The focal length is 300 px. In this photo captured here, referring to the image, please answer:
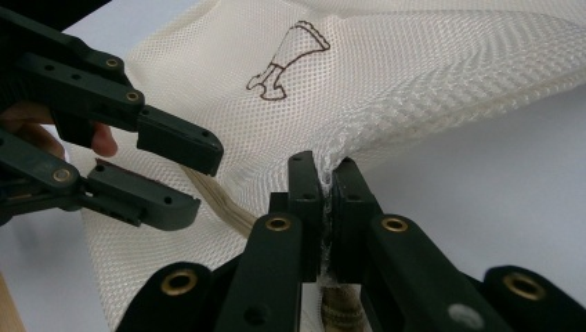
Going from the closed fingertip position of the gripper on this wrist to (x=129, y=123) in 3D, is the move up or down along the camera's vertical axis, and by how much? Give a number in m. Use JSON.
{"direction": "up", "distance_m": 0.027}

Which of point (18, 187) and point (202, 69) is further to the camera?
point (202, 69)

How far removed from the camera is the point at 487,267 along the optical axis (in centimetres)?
15.5

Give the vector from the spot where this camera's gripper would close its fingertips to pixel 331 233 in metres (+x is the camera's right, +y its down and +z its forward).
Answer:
(0.002, 0.013, -0.025)

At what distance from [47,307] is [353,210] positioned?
0.24 metres

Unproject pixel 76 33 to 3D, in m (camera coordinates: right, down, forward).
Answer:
(-0.317, -0.194, 0.438)

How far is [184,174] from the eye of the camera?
0.22 metres

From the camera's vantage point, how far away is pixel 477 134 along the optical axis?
0.20 meters

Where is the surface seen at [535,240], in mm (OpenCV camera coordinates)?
(128, 39, 157)

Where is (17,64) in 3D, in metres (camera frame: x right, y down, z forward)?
(-0.114, -0.042, 0.124)

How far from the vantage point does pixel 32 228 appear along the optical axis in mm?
244

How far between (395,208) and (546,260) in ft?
0.25

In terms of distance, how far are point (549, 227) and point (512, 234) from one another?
0.062 ft

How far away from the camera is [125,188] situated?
11.5 cm

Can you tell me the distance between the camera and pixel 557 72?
0.12 metres

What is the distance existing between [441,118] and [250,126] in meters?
0.15

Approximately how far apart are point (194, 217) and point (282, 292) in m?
0.08

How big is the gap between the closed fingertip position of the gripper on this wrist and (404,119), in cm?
4.1

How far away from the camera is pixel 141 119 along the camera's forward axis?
136 millimetres

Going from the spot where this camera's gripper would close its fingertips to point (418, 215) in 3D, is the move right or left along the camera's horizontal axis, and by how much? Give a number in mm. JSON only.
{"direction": "right", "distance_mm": 66}

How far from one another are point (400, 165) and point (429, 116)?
88 millimetres

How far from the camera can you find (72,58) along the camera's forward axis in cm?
14.0

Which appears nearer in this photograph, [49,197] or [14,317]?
[49,197]

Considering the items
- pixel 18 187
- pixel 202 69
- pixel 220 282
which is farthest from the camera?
pixel 202 69

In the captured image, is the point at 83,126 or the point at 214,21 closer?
the point at 83,126

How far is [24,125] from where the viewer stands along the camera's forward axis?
16.3 cm

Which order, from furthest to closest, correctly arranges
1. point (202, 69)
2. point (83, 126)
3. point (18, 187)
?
point (202, 69)
point (83, 126)
point (18, 187)
